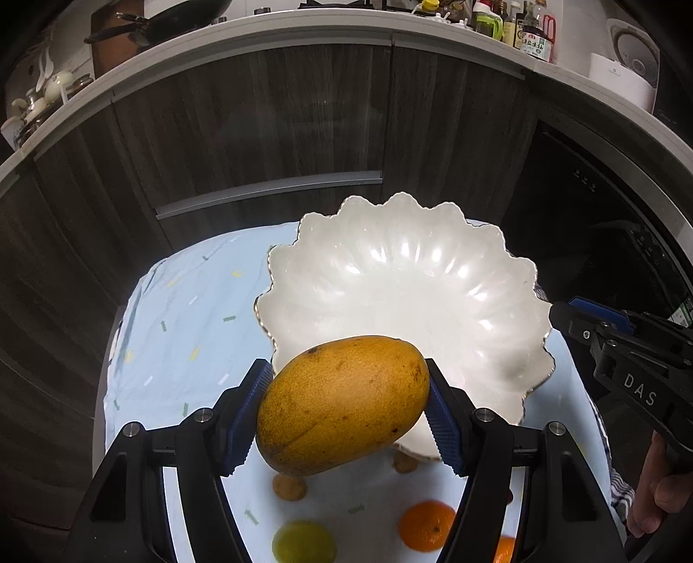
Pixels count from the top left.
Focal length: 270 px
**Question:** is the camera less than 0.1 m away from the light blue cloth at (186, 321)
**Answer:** no

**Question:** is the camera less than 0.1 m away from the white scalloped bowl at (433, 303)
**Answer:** no

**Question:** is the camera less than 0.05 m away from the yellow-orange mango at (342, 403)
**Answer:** no

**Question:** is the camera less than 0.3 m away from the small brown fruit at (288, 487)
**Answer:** yes

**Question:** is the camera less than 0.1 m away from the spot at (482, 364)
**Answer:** no

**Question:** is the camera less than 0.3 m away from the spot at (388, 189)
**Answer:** no

